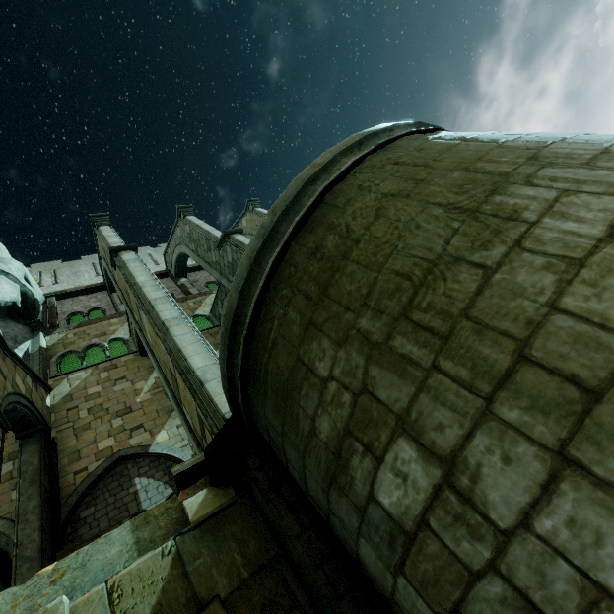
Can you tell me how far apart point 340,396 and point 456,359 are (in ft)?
3.21

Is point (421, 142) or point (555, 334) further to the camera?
point (421, 142)

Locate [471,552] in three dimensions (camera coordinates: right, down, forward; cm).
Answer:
(94, 140, 181)

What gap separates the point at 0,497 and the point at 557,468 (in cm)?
1339

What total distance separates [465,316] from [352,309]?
0.88 metres

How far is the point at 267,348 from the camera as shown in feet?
11.1

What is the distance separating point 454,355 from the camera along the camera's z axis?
6.62 ft

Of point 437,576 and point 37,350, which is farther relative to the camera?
point 37,350

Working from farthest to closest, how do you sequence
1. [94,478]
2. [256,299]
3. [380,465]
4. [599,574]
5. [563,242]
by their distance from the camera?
[94,478] → [256,299] → [380,465] → [563,242] → [599,574]

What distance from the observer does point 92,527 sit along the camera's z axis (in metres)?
8.44

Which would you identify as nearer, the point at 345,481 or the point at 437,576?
the point at 437,576

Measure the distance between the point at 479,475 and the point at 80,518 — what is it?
436 inches

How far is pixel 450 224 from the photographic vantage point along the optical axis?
7.88 ft

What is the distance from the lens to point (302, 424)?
3.02 metres

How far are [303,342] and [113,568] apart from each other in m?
3.40

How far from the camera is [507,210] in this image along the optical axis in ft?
7.40

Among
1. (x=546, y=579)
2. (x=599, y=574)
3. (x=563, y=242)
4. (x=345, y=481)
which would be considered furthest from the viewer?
(x=345, y=481)

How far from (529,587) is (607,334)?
4.40ft

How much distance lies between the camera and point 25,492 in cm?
817

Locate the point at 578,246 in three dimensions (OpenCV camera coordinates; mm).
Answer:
(1591, -353, 1873)

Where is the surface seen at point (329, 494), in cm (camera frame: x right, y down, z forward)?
(20, 169, 284)

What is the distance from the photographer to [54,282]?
24.6m

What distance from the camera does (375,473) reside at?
231 centimetres
